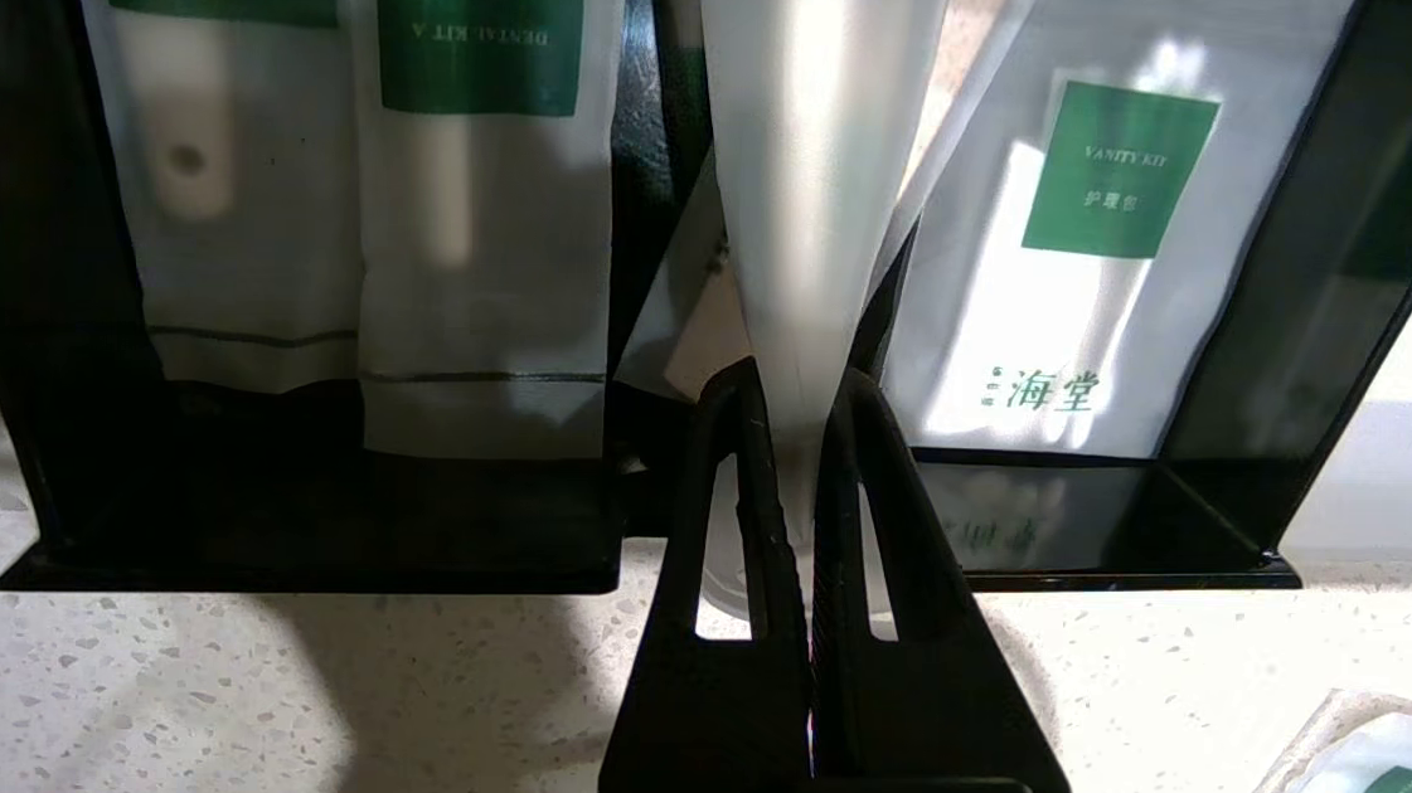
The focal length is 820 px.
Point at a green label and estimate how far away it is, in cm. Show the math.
Location: (1121, 170)
Opposite edges: (1098, 255), (1142, 92)
Apparent span = sqrt((1142 - 1098)**2 + (255 - 92)**2) = 169 px
Actual span ~ 2.8 cm
Distance = focal length * actual span / apparent span = 820 * 2.8 / 169 = 13.6 cm
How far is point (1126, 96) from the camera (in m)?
0.14
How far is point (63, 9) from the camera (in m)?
0.10
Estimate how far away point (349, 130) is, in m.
0.12
